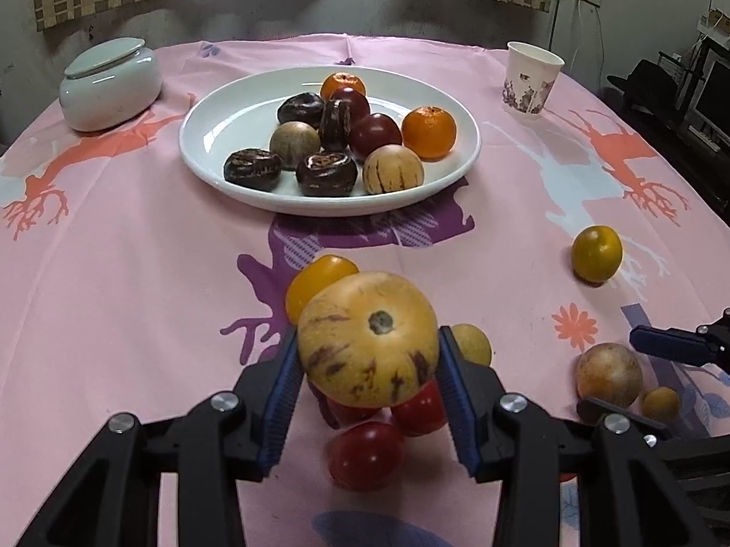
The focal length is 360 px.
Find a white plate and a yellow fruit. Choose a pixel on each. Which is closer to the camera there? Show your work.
White plate: at (236, 115), depth ≈ 31.6 cm
Yellow fruit: at (369, 331), depth ≈ 10.0 cm
Comparison: 10.0 < 31.6
Answer: yellow fruit
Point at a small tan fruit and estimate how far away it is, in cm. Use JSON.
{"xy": [609, 368], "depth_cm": 14.4}
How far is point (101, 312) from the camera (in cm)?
16.9
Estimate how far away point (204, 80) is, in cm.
39.1
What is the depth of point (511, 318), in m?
0.196
